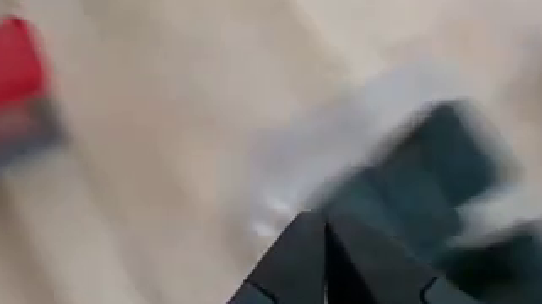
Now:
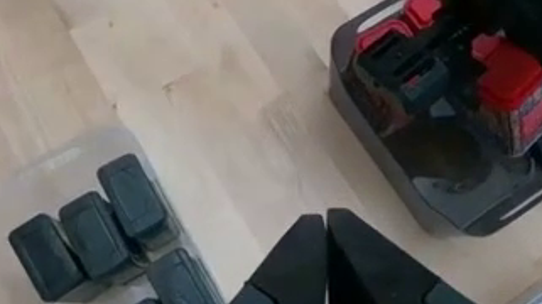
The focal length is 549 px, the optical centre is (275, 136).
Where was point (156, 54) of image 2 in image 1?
[377, 11]
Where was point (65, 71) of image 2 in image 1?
[275, 19]
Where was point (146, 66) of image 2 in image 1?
[368, 23]
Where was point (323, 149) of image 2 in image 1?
out of view
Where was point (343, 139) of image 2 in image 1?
out of view
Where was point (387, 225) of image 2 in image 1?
out of view
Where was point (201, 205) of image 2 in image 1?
hidden
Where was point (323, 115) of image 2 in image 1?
out of view
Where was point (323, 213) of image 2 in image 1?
out of view
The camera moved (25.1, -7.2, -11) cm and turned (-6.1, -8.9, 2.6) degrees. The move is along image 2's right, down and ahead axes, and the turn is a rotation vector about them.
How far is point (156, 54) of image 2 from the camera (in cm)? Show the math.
Same point in image 1: (377, 11)
Lens distortion: small
With the camera's turn undone = (377, 11) rotated by (6.1, 8.9, -2.6) degrees = (466, -66)
Parallax in x = 466 − 156 = 310 px
Pixels from centre = 466 − 275 = 191 px
Depth = (focal length × move right − pixels from centre × move ahead) / parallax = (549 × 25.1 − 191 × (-11)) / 310 = (13779.9 − (-2101)) / 310 = 15880.9 / 310 = 51.2 cm
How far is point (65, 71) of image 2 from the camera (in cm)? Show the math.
Same point in image 1: (275, 19)
Lens distortion: small
With the camera's turn undone = (275, 19) rotated by (6.1, 8.9, -2.6) degrees = (355, -47)
Parallax in x = 355 − 65 = 290 px
Pixels from centre = 355 − 275 = 80 px
Depth = (focal length × move right − pixels from centre × move ahead) / parallax = (549 × 25.1 − 80 × (-11)) / 290 = (13779.9 − (-880)) / 290 = 14659.9 / 290 = 50.6 cm
